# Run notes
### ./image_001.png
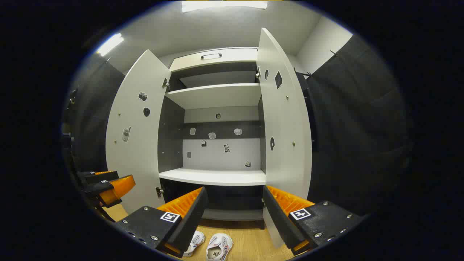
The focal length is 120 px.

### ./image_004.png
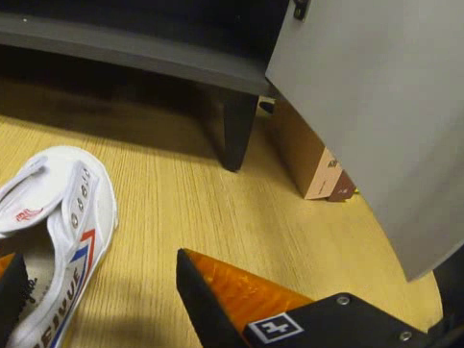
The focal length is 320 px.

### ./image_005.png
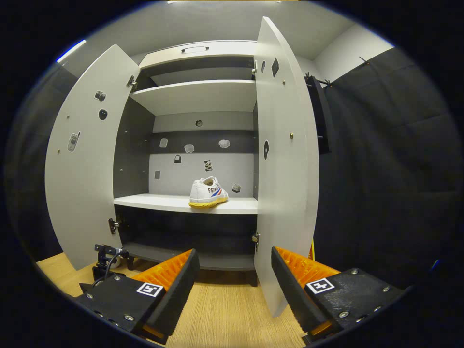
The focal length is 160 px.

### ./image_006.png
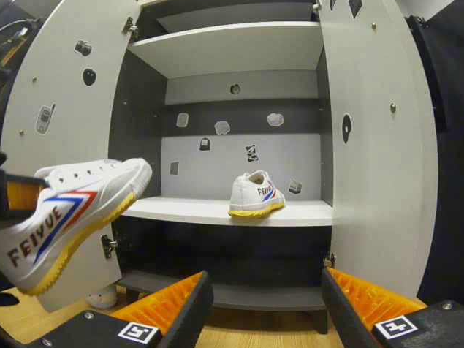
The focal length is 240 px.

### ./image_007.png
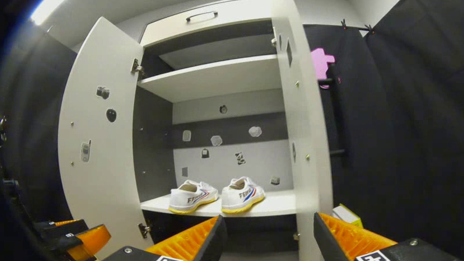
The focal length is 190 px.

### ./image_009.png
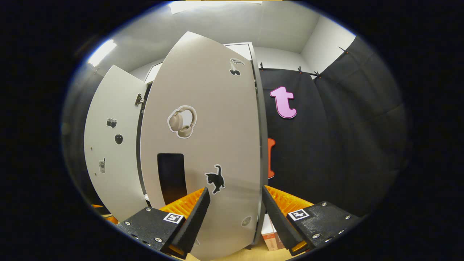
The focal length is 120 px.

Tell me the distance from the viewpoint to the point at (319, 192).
22.5 inches.
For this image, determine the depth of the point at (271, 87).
32.2 inches.
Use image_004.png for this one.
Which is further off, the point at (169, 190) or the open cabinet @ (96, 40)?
The point at (169, 190).
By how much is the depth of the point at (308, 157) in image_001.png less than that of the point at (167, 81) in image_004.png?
15.1 inches.
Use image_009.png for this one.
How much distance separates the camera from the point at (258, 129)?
12.4 inches.
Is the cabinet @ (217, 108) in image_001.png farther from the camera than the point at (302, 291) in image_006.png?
Yes.
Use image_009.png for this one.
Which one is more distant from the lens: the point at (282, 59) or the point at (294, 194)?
The point at (282, 59).
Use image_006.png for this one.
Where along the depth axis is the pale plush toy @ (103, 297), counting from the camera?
17.8 inches.
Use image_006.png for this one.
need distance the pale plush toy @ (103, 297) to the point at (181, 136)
23.7 inches.
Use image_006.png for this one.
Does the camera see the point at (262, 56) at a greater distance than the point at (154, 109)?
No.
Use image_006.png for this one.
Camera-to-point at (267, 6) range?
20.6 inches.
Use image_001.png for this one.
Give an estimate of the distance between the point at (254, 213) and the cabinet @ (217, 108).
28.5 inches.
